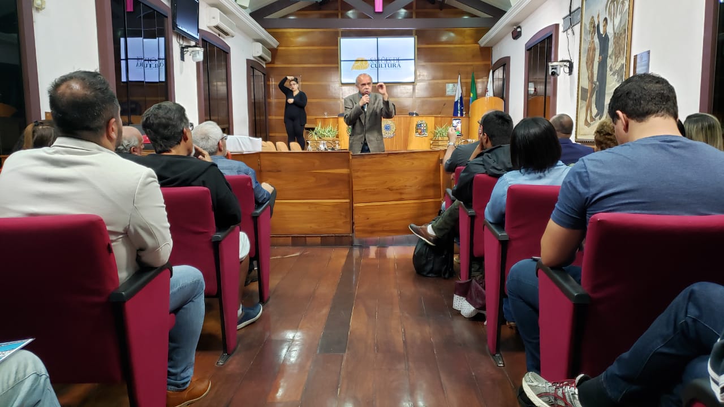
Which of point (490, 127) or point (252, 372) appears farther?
point (490, 127)

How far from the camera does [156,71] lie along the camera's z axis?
5.60 m

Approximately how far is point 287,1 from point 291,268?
311 inches

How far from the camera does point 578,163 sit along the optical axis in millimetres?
1199

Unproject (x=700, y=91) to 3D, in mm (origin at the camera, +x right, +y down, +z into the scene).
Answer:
(2353, -777, 3287)

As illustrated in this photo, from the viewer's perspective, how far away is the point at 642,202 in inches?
43.8

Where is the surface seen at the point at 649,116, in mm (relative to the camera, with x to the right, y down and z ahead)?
(756, -229, 1245)

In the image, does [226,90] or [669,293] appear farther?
[226,90]

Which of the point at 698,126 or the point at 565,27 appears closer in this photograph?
the point at 698,126

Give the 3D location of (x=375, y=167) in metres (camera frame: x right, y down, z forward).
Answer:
(0.12, -0.32, 4.18)

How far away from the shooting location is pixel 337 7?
10.6 metres

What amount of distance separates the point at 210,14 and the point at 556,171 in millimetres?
6415

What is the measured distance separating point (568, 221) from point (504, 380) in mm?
924

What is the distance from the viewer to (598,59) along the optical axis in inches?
201

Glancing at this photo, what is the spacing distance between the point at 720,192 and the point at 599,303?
0.37m

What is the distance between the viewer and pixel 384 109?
4.86m

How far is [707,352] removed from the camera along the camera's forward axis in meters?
0.87

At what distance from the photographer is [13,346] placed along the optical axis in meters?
0.91

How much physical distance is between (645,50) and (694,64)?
83cm

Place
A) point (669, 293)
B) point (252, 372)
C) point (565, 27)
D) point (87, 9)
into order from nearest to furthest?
point (669, 293) → point (252, 372) → point (87, 9) → point (565, 27)

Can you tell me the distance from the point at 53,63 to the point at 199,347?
111 inches

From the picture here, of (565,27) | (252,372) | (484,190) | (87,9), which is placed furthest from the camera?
(565,27)

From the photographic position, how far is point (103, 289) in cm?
116
